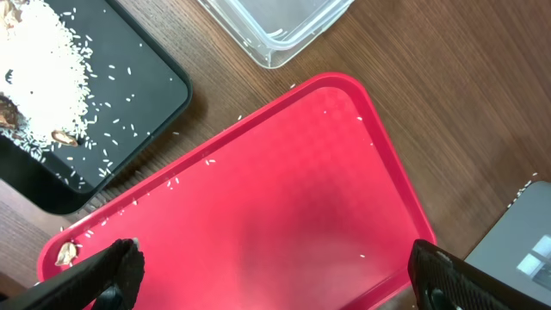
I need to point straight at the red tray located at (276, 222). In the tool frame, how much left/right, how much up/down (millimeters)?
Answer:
Go 1 mm right and 151 mm down.
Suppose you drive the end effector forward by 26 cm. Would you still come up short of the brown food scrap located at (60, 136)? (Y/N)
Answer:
N
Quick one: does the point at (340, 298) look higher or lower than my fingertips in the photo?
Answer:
The point at (340, 298) is lower in the photo.
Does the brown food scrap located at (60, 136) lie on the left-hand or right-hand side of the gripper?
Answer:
Left, as far as I can tell.
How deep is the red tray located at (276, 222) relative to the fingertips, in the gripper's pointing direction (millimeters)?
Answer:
199 mm or so.
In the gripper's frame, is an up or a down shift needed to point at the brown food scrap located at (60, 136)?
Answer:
Move the gripper down.
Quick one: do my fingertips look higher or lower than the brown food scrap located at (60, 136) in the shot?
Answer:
The fingertips are lower in the shot.
